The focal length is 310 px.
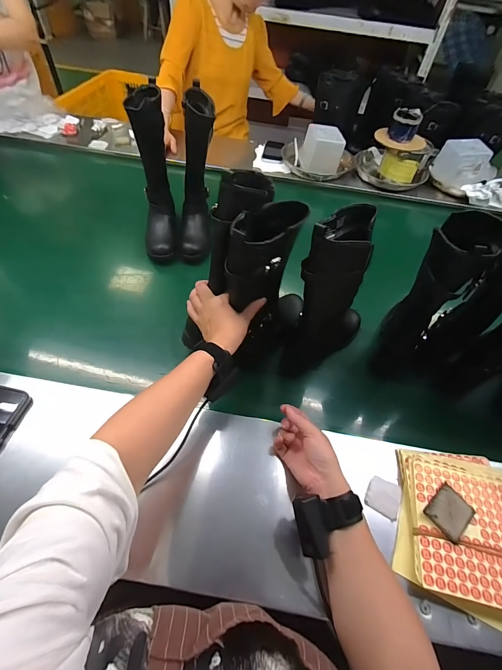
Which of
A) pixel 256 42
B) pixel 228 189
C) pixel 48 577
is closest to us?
pixel 48 577

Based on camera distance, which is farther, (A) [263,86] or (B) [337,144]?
(A) [263,86]

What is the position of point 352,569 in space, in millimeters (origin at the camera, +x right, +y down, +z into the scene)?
(123, 284, 373)

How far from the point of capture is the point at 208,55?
1163 millimetres

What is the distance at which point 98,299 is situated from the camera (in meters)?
2.060

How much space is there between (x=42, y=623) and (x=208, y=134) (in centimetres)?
76.9

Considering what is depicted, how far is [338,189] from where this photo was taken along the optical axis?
1.060 meters

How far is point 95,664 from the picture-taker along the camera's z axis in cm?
20.4

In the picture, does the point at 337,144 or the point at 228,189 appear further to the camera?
the point at 337,144

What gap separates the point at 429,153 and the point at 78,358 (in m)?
2.179

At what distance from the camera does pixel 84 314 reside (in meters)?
2.051

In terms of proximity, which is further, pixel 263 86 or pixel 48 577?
pixel 263 86

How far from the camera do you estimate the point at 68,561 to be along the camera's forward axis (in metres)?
0.226

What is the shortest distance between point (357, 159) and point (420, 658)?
122.0 cm

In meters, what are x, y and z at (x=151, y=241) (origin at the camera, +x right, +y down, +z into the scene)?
(-0.253, -0.237, 0.786)

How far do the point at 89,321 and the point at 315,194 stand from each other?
1.745 m

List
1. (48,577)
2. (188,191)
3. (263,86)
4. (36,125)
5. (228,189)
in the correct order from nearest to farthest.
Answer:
(48,577) → (228,189) → (188,191) → (36,125) → (263,86)

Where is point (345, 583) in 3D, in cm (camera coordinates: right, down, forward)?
(11.5, 30.0, 37.3)

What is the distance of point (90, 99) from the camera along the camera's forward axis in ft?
5.119

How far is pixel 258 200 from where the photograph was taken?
43.4 centimetres

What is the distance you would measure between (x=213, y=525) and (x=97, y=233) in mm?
1714

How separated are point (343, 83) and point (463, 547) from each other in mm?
1377

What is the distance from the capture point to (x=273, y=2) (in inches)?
68.42
